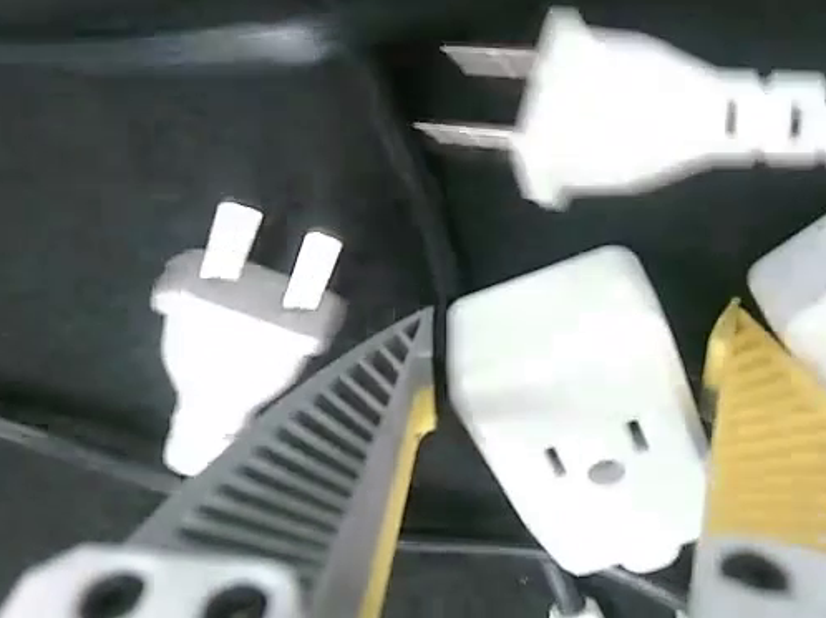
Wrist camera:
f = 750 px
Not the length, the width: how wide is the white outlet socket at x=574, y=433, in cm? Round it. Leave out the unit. 3
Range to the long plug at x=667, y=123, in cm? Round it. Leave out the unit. 9
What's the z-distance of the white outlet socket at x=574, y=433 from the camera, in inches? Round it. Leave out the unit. 4
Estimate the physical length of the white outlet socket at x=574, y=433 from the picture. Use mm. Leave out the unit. 50
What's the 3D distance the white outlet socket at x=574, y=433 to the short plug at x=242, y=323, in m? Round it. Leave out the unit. 0.05
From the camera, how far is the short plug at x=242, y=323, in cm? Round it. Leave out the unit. 11
